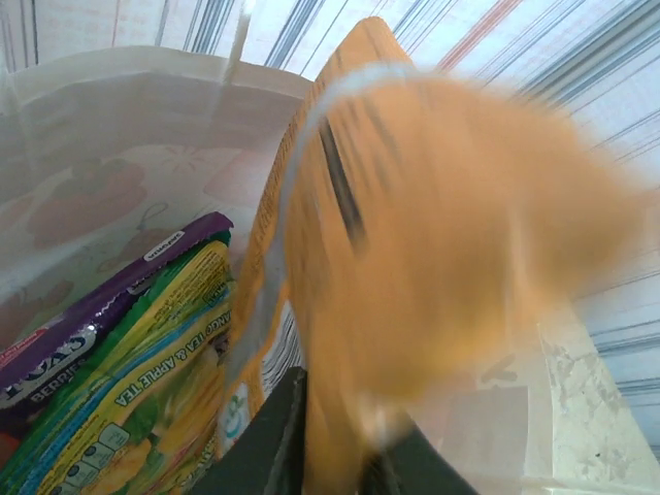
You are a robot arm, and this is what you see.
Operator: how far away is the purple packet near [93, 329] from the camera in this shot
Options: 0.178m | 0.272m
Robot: 0.178m
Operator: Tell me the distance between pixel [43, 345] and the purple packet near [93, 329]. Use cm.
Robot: 1.9cm.
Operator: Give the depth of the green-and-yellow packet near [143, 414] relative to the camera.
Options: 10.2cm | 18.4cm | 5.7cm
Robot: 18.4cm
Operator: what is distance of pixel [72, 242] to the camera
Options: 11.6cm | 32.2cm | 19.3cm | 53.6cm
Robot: 19.3cm
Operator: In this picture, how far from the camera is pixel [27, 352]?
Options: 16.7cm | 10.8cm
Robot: 16.7cm
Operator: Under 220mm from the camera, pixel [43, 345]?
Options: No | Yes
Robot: Yes
